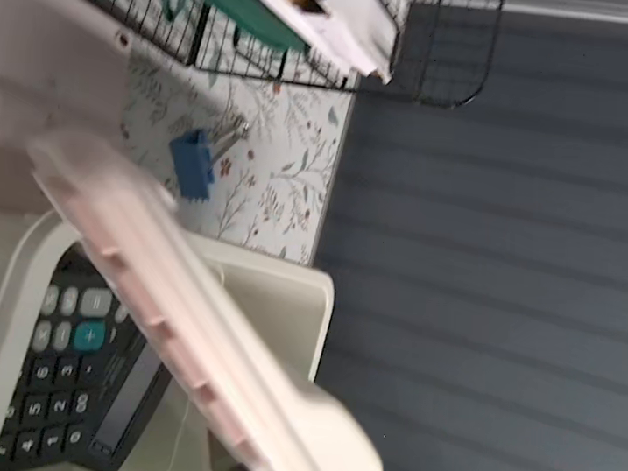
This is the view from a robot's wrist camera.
How much distance lies between pixel (469, 360) and the black calculator at (74, 371), point to point? (Unit: mm) Reply in plain English.
It comes to 470 millimetres.
depth from camera for the black calculator at (74, 371)
(Unit: mm) Reply in plain English.
It's about 435 millimetres away.
Camera distance of pixel (118, 48)? (Unit: mm) Reply in plain English.
About 445 millimetres from the camera.
What distance is pixel (86, 79) from the camera at? (Unit: mm) Reply in plain English.
423 millimetres, roughly.
